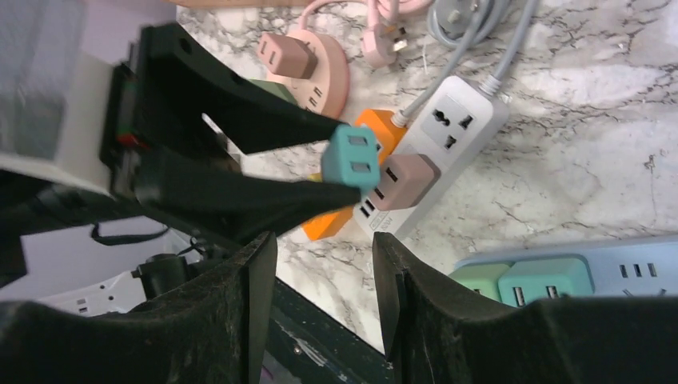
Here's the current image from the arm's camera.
**Question:** On which side of the blue power strip at pixel (632, 264), right or left as the camera sees it, should a brace go so it doesn't tip when the gripper pushes it sideways?
Options: left | right
**Answer:** right

**Question:** Which way should the blue power strip at pixel (632, 264) slide to reach the nearer side edge of the photo, left or right?
Options: left | right
**Answer:** right

**Question:** If you set aside whichever of the blue power strip at pixel (632, 264) and the orange power strip at pixel (323, 226) is farther from the camera, is the orange power strip at pixel (323, 226) what remains?
Options: yes | no
**Answer:** no

